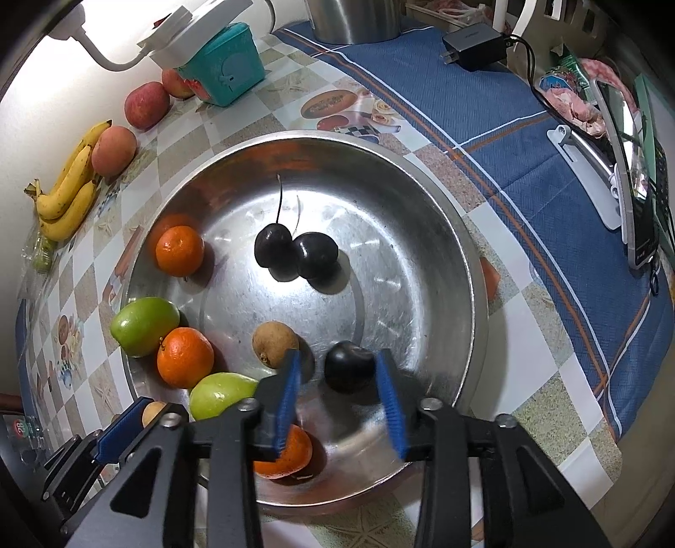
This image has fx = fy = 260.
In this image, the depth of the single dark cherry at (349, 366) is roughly 0.120m.
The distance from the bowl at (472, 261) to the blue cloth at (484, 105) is 0.185m.
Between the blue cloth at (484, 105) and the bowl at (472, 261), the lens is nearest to the bowl.
